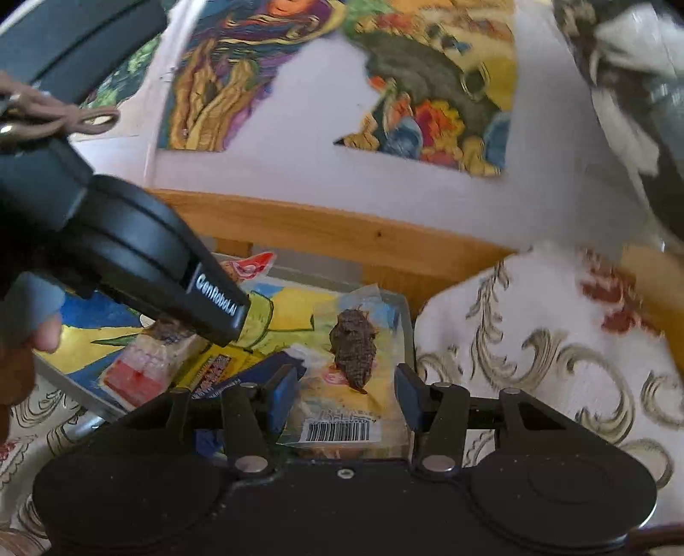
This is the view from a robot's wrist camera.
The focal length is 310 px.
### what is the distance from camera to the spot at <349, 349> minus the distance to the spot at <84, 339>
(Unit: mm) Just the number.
-82

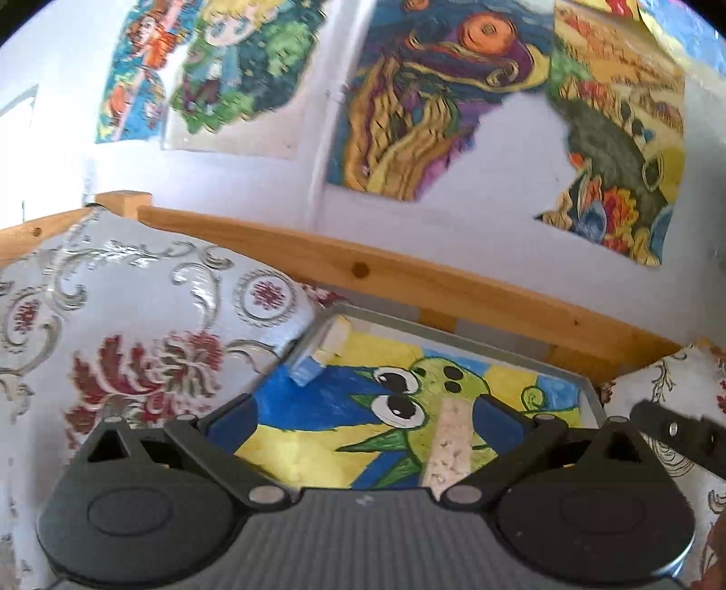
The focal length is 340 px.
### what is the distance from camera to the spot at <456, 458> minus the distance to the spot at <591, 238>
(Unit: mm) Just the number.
-145

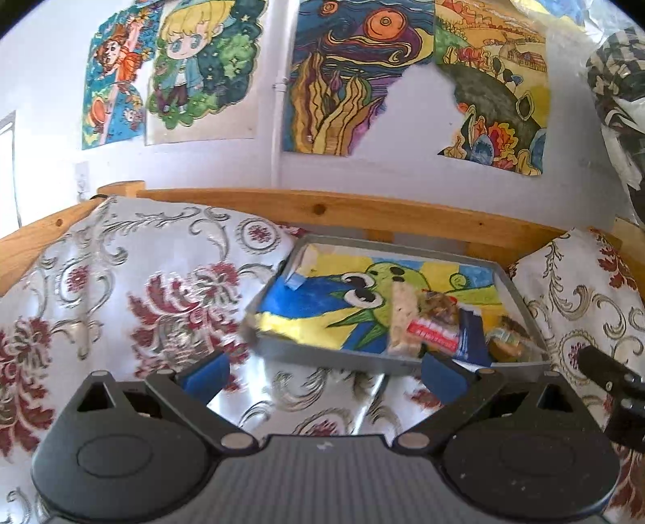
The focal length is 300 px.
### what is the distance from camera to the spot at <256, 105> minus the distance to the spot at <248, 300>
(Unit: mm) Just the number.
149

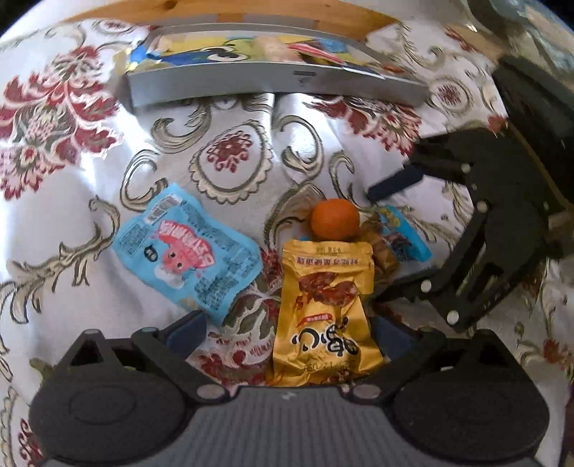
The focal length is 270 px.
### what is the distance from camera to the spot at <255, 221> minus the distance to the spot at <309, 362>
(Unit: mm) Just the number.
44

